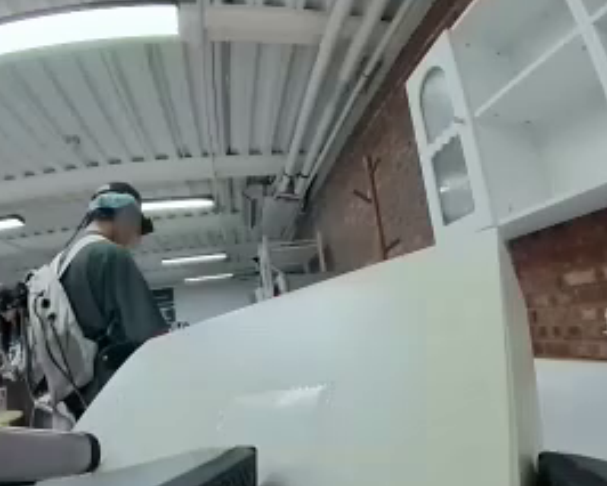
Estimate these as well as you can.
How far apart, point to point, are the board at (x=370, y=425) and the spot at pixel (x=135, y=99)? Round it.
328 cm

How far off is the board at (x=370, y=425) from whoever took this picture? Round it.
9 cm

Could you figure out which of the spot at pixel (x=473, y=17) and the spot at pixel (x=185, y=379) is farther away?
The spot at pixel (x=473, y=17)

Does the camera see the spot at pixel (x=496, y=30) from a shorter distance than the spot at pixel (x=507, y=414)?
Nope

